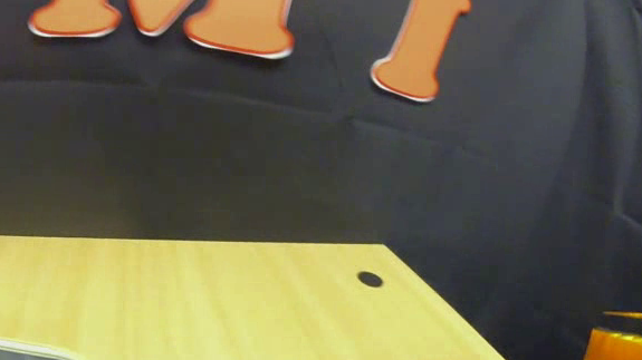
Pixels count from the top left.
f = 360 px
Prompt: Estimate the true distance between the spot at x=446, y=220 and the spot at x=40, y=223. (Unit: cm) Round it. Leave out the unit.
Response: 89

Prompt: What's the distance to the spot at x=17, y=117 from the camera position (cm)? Round it. Leave out the unit.
Response: 39

Prompt: Is the spot at x=149, y=93 or is the spot at x=10, y=357 the farther one from the camera?
Response: spot at x=149, y=93

Prompt: Which one is less deep in the scene, the spot at x=392, y=132 or the spot at x=40, y=223?
Response: spot at x=40, y=223

Prompt: Compute the depth of the spot at x=165, y=105 in camera coordinates. (Unit: cm) Round it. Leave out the unit.
Response: 49

